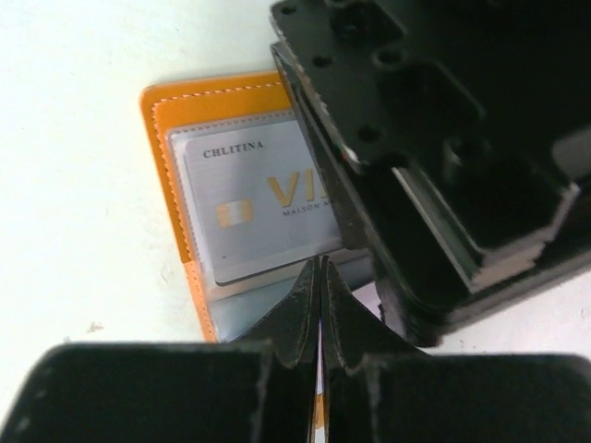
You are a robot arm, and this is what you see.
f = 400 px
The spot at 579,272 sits 58 mm from the camera.
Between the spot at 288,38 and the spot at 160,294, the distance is 102 mm.
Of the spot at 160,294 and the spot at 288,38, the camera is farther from the spot at 160,294.
